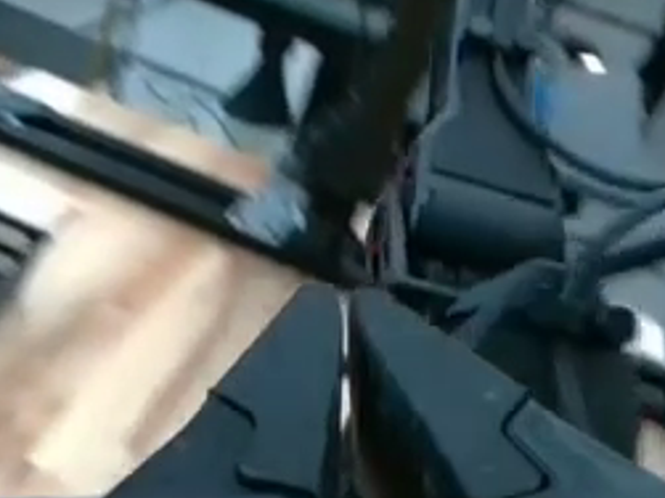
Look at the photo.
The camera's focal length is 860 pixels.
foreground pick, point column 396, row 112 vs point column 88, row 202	Point column 396, row 112
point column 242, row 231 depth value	814 millimeters
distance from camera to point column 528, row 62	415 millimeters
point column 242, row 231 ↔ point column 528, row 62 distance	444 millimeters
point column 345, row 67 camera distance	1082 millimeters
